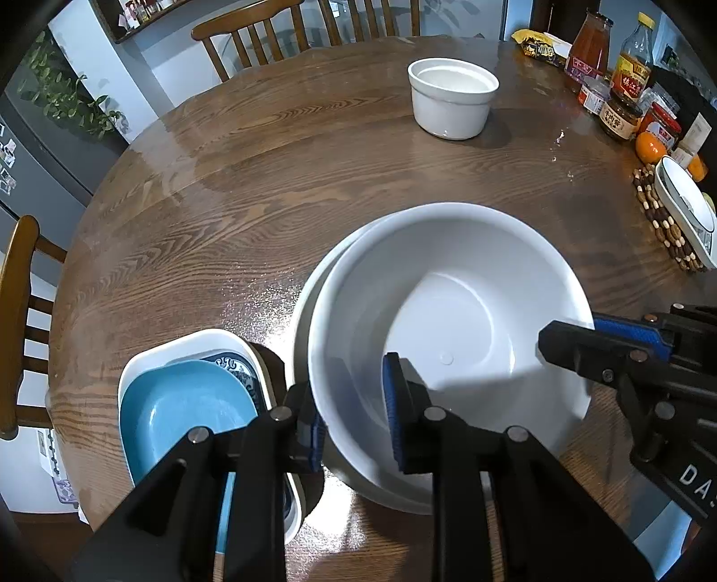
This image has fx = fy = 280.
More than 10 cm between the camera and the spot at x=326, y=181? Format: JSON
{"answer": true}
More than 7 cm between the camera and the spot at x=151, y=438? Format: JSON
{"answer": true}
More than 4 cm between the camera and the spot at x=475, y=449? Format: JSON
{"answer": true}
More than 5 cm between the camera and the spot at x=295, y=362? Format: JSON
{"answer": true}
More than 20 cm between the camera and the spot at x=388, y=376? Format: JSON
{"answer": false}
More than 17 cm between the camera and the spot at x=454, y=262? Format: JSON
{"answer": false}
